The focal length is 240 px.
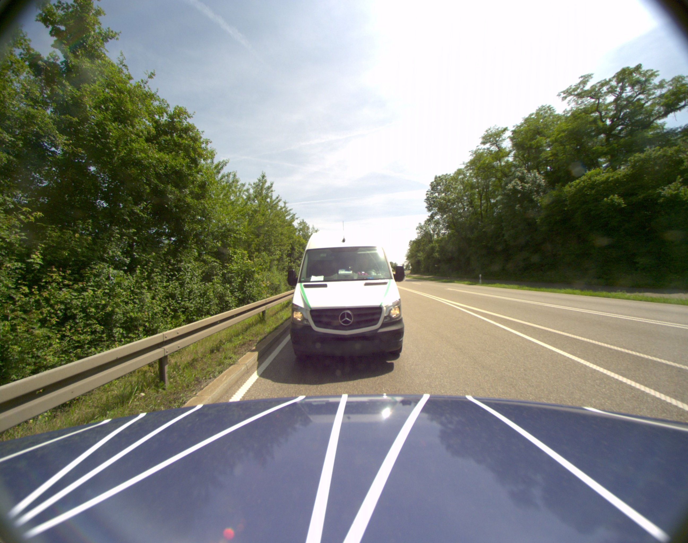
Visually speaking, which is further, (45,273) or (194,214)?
(194,214)

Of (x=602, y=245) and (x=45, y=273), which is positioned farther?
(x=602, y=245)

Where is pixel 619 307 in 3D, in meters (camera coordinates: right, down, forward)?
(11.56, 1.40, 10.19)

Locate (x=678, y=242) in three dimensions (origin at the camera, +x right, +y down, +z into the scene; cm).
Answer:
(2104, -201, 1524)

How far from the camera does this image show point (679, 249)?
14.8 metres

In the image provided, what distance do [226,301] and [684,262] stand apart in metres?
25.5

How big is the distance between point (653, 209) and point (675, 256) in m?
3.51

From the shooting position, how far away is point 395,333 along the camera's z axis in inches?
149

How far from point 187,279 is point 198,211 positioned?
2.14m

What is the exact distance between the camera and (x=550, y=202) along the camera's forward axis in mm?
20552

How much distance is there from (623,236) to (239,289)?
26.2 meters

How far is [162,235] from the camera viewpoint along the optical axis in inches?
294

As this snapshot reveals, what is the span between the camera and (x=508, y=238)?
2653cm

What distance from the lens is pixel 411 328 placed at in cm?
737

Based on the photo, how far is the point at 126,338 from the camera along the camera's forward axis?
5.46 metres

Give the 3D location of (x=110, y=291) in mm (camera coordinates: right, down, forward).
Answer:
(-4446, 332, 4577)

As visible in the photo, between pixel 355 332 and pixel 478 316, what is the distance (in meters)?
7.19

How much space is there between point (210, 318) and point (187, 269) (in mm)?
1801

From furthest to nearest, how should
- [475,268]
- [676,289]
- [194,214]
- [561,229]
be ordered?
[475,268]
[561,229]
[676,289]
[194,214]

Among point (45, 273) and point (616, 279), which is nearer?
point (45, 273)

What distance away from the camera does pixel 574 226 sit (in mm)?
20906

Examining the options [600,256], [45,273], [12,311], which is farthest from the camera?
[600,256]

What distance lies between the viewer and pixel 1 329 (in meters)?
3.22
